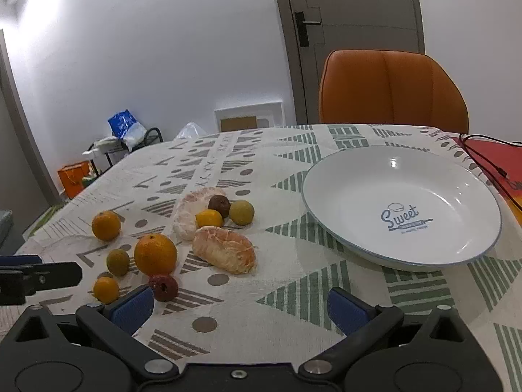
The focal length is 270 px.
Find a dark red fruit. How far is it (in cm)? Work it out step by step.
Position in the image: (163, 286)
Edges: (162, 275), (164, 302)
Size in pixels = √((164 − 162)² + (302 − 275)²) = 27 px
Physical size ≈ 2.2 cm
Depth = focal length × physical size / size in pixels = 270 × 2.2 / 27 = 22.0 cm
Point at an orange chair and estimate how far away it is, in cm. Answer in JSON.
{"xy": [391, 88], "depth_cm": 64.0}
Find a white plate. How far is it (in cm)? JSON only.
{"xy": [402, 205], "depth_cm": 25.5}
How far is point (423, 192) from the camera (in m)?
0.257
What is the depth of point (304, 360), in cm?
15.5
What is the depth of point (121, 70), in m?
1.666
